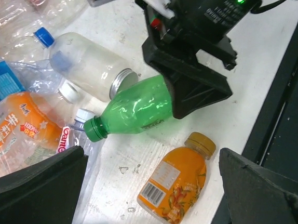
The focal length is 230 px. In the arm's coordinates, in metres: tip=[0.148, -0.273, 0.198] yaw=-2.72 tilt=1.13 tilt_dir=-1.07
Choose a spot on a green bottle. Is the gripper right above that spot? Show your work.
Green bottle: at (139, 107)
Spot straight below the gripper: (172, 164)
Offset right in the image ≈ -0.036 m
Offset up in the image ≈ 0.066 m
Image right, in the arm's axes = (cos(yaw), sin(yaw)) = (cos(-2.72), sin(-2.72)) = (-0.912, -0.409)
Image up, in the arm's axes = (-sin(yaw), cos(yaw)) = (0.409, -0.912)
Move = offset right × image right + offset up × image up = -0.036 × (-0.912, -0.409) + 0.066 × (0.409, -0.912) = (0.060, -0.045) m
New position = tip + move = (0.148, -0.273) + (0.060, -0.045) = (0.208, -0.318) m
Length of the move = √(0.060² + (-0.045)²) = 0.075 m
Lined up (within 0.02 m)? 0.075 ≥ 0.02, so no
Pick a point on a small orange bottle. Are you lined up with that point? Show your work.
Small orange bottle: at (173, 188)
Spot straight below the gripper: (172, 164)
Offset right in the image ≈ 0.002 m
Offset up in the image ≈ -0.027 m
Image right, in the arm's axes = (cos(yaw), sin(yaw)) = (cos(-2.72), sin(-2.72)) = (-0.912, -0.409)
Image up, in the arm's axes = (-sin(yaw), cos(yaw)) = (0.409, -0.912)
Move = offset right × image right + offset up × image up = 0.002 × (-0.912, -0.409) + (-0.027) × (0.409, -0.912) = (-0.013, 0.024) m
New position = tip + move = (0.148, -0.273) + (-0.013, 0.024) = (0.135, -0.249) m
Length of the move = √((-0.013)² + 0.024²) = 0.027 m
Lined up (within 0.02 m)? 0.027 ≥ 0.02, so no
